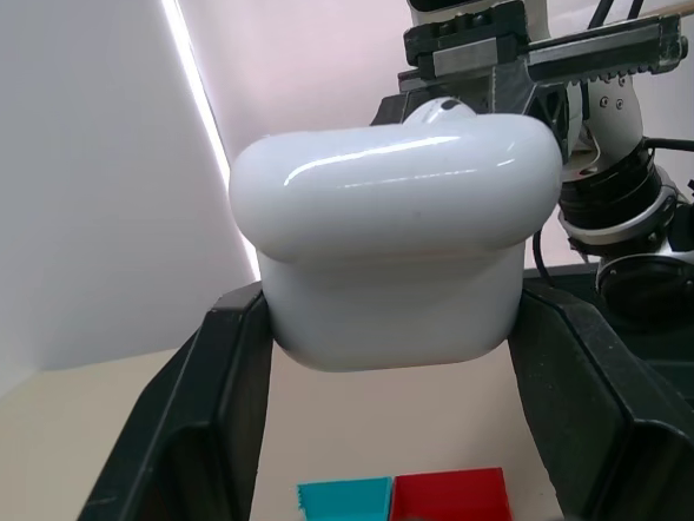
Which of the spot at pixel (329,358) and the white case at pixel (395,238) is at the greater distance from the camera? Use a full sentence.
Between the spot at pixel (329,358) and the white case at pixel (395,238), the object deeper in the scene is the spot at pixel (329,358).
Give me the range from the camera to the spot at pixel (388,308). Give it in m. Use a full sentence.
The spot at pixel (388,308) is at a depth of 0.086 m.
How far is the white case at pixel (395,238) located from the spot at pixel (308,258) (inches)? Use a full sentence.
As the crow flies, the white case at pixel (395,238) to the spot at pixel (308,258) is 0.6 in.
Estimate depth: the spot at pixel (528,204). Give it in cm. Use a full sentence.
The distance between the lens and the spot at pixel (528,204) is 6.9 cm.
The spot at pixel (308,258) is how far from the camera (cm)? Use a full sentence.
The range from the camera to the spot at pixel (308,258) is 7.6 cm.
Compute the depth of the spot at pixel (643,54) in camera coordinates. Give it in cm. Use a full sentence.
In camera coordinates, the spot at pixel (643,54) has a depth of 11.4 cm.
